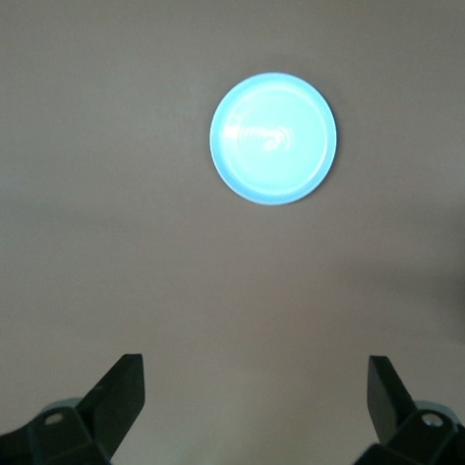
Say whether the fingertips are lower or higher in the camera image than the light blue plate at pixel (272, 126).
lower
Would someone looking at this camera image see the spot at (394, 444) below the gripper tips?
yes
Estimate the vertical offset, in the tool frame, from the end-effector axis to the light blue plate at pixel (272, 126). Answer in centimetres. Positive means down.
-18.3
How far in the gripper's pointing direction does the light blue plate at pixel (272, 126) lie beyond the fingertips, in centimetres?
41.0
